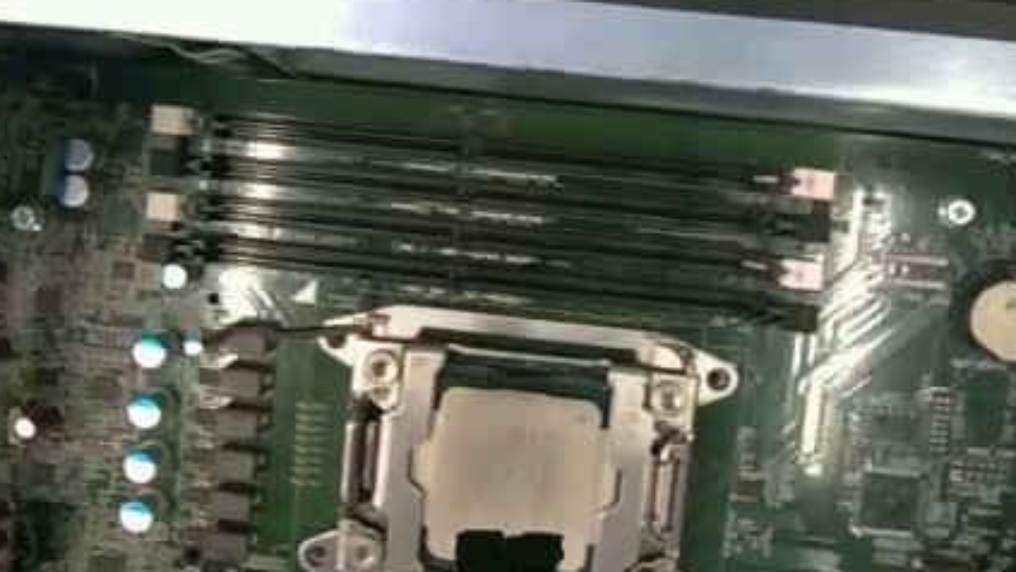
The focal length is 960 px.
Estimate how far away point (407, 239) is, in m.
0.234
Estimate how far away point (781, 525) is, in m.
0.234
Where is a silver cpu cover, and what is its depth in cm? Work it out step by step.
Position in the image: (510, 424)
Edge pixels: (345, 450), (686, 486)
Span in the image = sqrt((686 - 345)^2 + (486 - 450)^2) = 343 px
Actual span: about 8.3 cm
Depth = focal length * actual span / span in the image = 960 * 8.3 / 343 = 23.2 cm
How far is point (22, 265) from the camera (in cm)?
24.2
